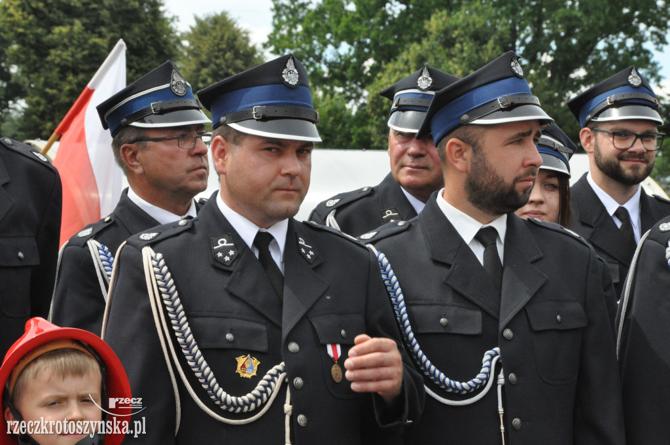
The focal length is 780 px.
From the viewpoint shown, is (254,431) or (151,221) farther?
(151,221)

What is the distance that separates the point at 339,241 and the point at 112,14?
30.2 meters

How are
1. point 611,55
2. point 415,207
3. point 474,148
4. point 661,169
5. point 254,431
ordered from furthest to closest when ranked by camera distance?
point 611,55 → point 661,169 → point 415,207 → point 474,148 → point 254,431

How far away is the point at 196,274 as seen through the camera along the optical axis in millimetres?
2787

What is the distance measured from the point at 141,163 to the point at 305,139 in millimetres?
1867

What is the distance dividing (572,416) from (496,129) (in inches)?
47.0

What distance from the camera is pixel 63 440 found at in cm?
243

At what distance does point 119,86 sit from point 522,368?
5506 millimetres

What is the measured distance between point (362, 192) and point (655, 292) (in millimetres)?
2540

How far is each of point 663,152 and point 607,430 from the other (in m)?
19.8

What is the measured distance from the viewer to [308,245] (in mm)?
2980

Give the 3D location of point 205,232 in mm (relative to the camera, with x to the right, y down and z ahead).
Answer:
(-484, 38, 2912)

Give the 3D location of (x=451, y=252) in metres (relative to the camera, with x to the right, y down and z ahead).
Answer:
(0.47, 0.12, 3.18)

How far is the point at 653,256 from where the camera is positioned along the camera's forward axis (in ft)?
11.3

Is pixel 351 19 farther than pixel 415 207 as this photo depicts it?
Yes

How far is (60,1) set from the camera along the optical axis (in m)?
30.2

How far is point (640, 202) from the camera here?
17.9ft

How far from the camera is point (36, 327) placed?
2512mm

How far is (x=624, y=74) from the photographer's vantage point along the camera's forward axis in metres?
5.47

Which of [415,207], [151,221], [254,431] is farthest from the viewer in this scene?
[415,207]

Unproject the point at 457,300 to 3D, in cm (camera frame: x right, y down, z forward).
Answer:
(48, 31, 309)

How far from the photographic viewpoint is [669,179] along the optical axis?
68.9 ft
